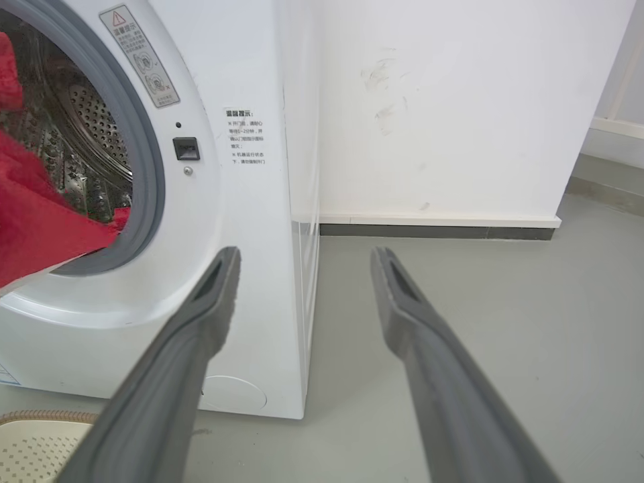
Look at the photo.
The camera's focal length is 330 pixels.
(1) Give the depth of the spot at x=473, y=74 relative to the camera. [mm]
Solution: The camera is 768 millimeters from the spot at x=473, y=74.
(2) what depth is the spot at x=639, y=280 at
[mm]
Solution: Estimated at 849 millimeters.
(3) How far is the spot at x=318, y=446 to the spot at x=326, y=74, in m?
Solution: Roughly 0.785 meters.
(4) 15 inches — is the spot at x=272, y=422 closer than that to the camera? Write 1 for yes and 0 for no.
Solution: 0
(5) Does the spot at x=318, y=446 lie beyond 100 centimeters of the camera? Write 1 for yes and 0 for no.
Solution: 0
